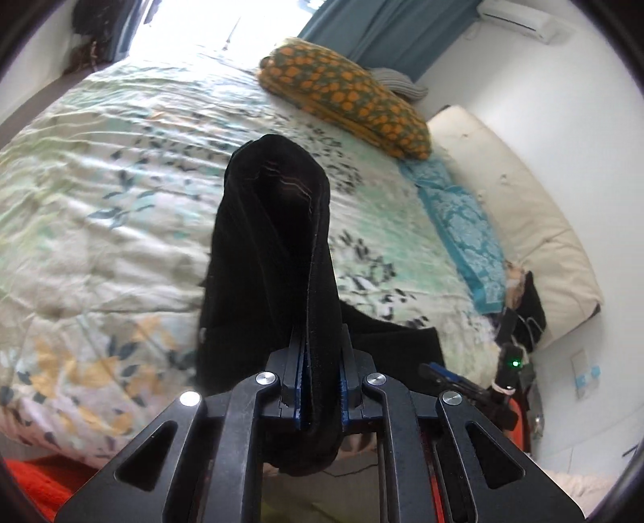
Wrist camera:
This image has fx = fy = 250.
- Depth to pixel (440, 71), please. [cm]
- 166.6 cm
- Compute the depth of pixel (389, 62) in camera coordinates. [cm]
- 178.2 cm
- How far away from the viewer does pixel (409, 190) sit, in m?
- 1.040 m
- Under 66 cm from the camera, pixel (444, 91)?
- No
